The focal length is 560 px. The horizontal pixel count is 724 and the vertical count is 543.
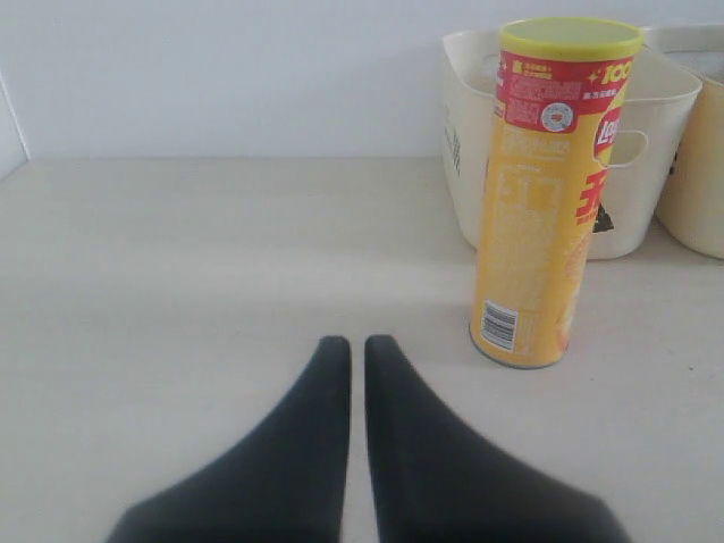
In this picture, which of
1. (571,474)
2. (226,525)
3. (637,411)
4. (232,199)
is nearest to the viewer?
(226,525)

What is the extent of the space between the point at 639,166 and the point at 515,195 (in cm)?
16.0

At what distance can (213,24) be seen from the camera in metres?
0.59

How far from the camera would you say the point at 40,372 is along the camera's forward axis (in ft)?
1.25

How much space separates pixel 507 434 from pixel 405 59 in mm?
429

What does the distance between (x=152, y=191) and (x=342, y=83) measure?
0.24 meters

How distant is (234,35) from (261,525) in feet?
2.05

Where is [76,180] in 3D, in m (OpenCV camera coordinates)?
(-0.326, -0.105, 0.638)

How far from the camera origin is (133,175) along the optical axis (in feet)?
2.12

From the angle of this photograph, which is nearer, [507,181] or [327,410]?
[327,410]

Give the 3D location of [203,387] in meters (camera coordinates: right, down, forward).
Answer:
(-0.102, 0.075, 0.365)

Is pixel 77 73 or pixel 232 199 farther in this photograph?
pixel 77 73

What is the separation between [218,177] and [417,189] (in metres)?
0.23

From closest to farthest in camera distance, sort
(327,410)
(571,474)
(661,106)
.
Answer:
1. (327,410)
2. (571,474)
3. (661,106)

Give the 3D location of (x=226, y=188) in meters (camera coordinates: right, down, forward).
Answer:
(-0.150, -0.092, 0.613)

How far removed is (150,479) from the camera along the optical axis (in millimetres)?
310

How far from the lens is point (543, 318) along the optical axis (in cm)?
34.5

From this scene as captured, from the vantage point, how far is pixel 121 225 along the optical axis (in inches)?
21.49

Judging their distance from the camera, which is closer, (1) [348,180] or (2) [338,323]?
(2) [338,323]

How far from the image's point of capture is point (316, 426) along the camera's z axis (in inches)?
3.12

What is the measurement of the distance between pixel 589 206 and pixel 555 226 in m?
0.02

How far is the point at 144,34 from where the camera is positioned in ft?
1.97

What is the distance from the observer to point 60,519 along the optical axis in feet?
0.96
